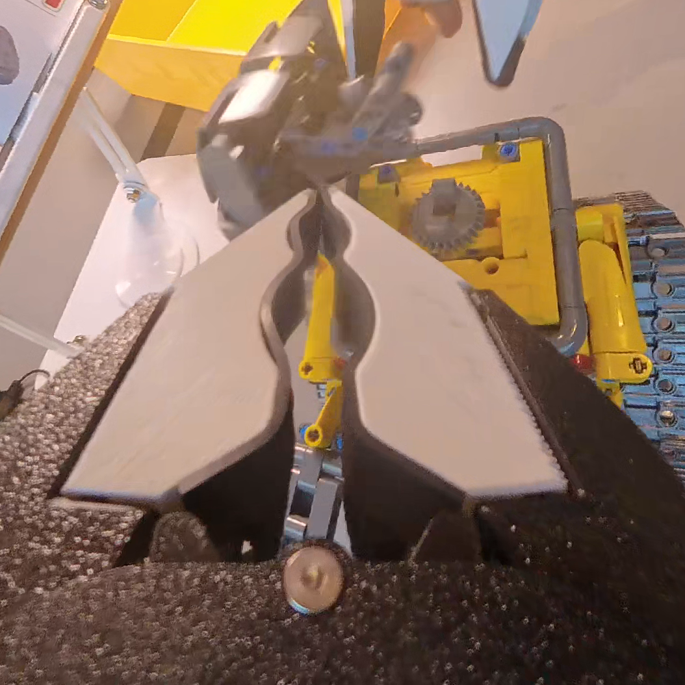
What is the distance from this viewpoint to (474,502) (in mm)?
68

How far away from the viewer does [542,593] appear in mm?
57

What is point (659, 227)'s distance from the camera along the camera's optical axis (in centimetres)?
19.4

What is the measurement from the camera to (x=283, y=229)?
111 mm

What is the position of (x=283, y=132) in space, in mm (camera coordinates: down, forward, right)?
(-65, 148, -18)

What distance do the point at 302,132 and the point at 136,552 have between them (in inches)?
4.94

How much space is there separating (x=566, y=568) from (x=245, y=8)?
55.5 cm

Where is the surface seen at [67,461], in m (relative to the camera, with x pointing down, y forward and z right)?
(0.014, 0.070, -0.035)

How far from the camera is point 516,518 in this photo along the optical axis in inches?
2.64

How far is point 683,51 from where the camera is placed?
29.0 cm

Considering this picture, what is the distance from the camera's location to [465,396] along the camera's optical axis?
8.0 centimetres

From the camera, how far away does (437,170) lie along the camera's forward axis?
206 mm

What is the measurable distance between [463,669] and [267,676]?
0.057 ft

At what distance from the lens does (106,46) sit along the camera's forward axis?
37.8cm

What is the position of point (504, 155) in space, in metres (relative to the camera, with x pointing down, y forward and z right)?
(-0.072, 0.188, 0.061)
